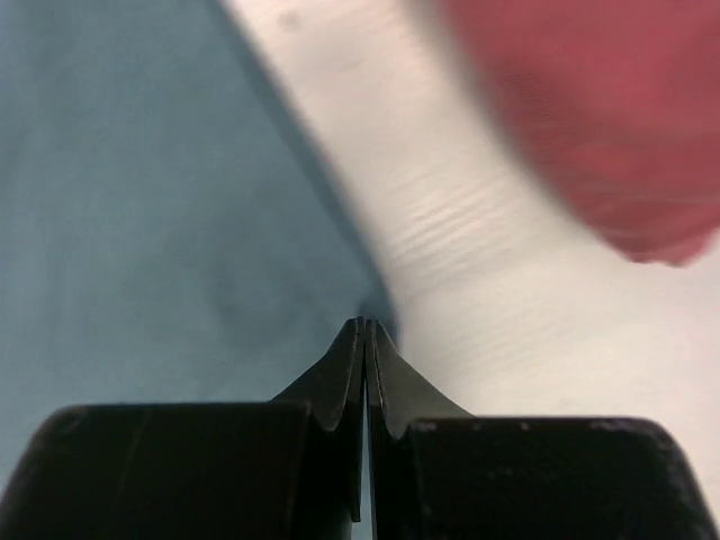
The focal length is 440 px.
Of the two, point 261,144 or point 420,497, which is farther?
point 261,144

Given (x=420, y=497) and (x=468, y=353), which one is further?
(x=468, y=353)

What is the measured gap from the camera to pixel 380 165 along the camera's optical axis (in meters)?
0.14

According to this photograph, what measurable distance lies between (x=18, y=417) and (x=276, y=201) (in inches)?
5.24

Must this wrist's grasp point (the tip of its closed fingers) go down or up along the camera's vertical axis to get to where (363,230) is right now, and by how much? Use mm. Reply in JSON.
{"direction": "up", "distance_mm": 34}

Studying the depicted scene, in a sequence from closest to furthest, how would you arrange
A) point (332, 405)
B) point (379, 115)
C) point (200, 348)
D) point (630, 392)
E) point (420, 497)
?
point (420, 497) < point (332, 405) < point (379, 115) < point (200, 348) < point (630, 392)

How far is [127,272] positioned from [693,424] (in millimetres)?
241

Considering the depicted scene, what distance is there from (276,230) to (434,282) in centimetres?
5.8

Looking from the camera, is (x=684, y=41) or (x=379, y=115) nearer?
(x=684, y=41)

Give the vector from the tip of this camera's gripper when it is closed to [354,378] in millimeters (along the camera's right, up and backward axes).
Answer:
(-2, -4, 55)

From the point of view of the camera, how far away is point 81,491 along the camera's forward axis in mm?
30

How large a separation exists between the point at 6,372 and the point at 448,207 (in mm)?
170

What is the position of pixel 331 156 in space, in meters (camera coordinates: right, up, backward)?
(-0.012, 0.037, -0.138)

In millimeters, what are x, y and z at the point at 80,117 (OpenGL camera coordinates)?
(-85, 47, -128)

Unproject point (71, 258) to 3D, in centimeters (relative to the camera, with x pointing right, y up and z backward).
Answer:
(-9.8, 0.6, -14.5)

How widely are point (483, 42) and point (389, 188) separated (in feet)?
0.17

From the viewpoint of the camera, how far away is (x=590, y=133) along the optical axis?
109mm

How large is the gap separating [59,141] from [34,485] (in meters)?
0.13

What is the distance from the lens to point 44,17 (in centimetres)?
11.8

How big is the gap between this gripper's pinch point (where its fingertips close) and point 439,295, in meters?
0.03

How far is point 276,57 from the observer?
126mm

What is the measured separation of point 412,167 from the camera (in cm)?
14.1

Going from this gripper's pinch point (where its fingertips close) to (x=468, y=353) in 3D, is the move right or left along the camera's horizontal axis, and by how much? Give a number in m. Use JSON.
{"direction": "right", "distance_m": 0.040}

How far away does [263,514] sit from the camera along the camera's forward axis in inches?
1.15

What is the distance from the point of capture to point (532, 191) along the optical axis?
0.15m

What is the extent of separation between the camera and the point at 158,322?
0.16 metres

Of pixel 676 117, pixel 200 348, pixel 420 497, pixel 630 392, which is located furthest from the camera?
pixel 630 392
